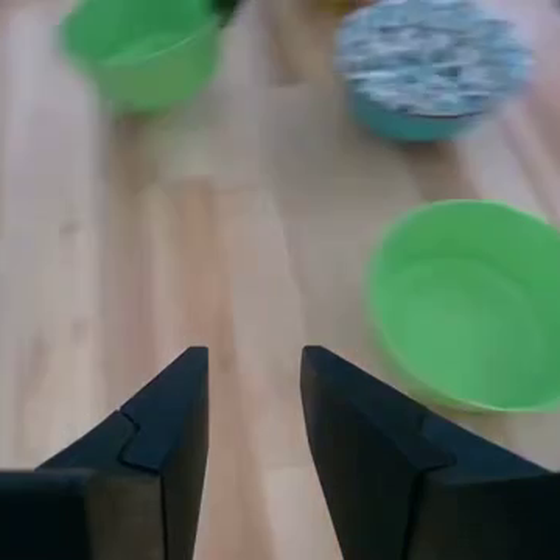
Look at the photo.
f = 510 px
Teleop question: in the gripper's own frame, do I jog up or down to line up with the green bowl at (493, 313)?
down
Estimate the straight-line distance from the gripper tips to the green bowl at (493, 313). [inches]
9.3in
